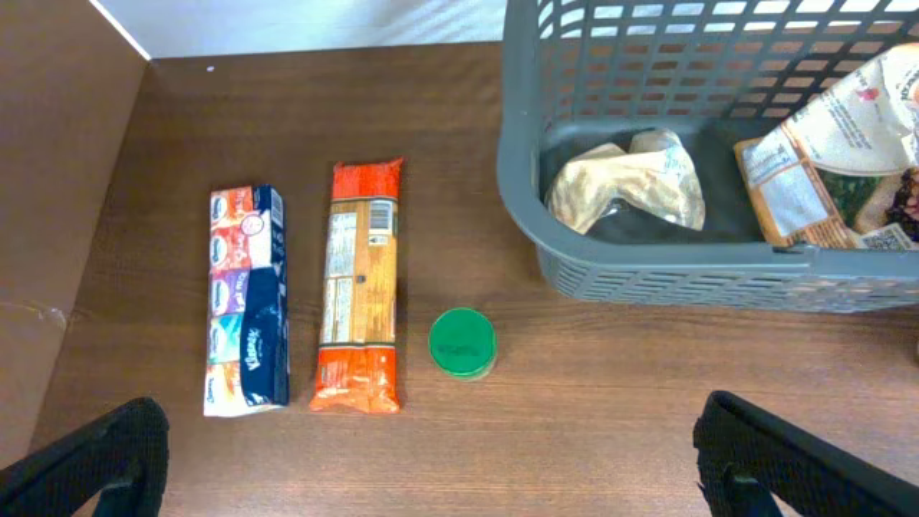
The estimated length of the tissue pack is 26.3 centimetres.
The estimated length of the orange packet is 29.6 centimetres.
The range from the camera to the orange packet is 53.0 centimetres.
